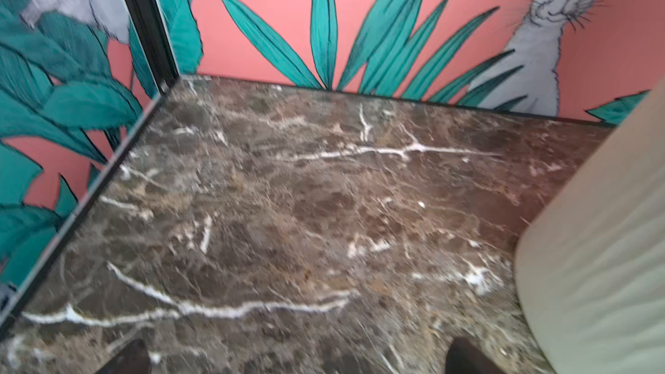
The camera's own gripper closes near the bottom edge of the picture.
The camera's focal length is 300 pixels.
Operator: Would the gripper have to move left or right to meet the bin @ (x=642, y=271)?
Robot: right
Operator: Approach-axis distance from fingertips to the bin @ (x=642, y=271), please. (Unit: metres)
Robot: about 0.066 meters
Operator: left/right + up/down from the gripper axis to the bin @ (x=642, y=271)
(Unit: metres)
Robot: 0.195 meters to the right / 0.030 meters down
